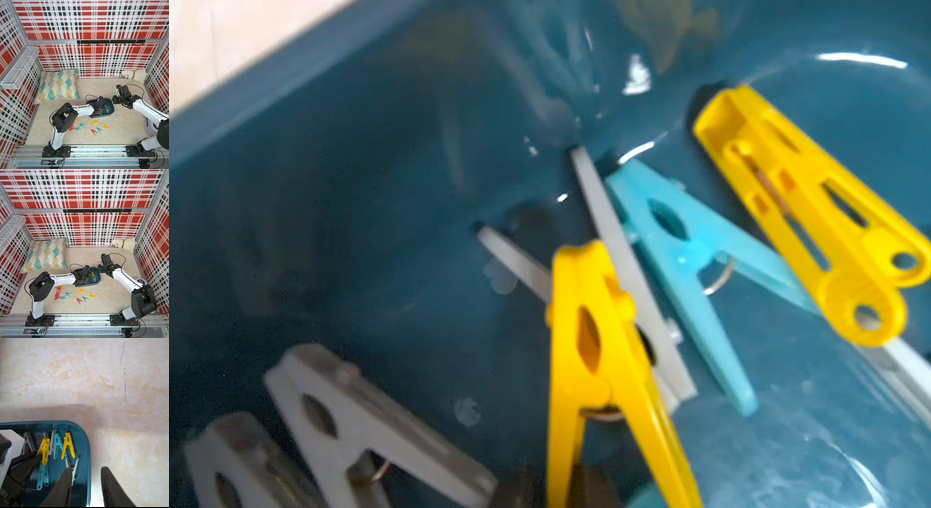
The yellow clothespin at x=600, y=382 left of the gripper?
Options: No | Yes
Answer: No
